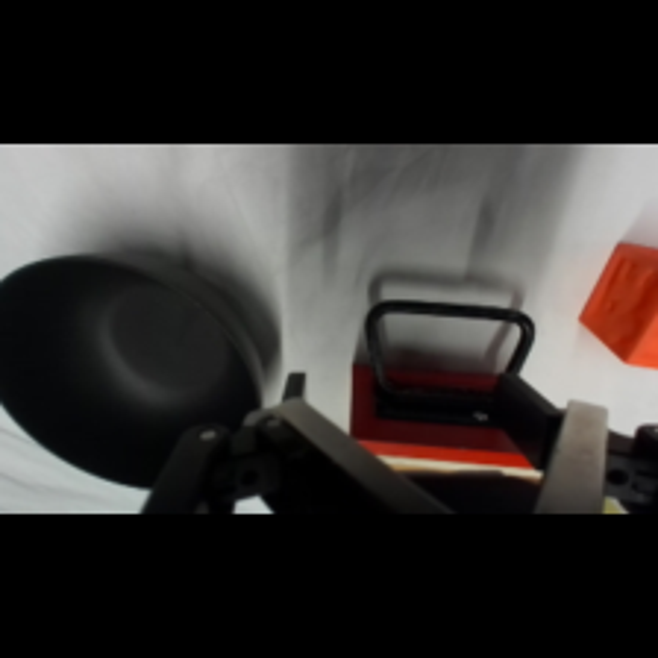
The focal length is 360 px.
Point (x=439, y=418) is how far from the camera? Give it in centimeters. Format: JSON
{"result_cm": 21.4}
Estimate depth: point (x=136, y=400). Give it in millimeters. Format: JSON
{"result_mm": 293}
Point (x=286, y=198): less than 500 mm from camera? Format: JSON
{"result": true}
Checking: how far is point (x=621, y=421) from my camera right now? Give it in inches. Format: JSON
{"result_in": 11.1}
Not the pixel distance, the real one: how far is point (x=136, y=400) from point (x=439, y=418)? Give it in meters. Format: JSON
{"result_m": 0.239}
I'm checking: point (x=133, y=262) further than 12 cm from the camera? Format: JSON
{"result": true}
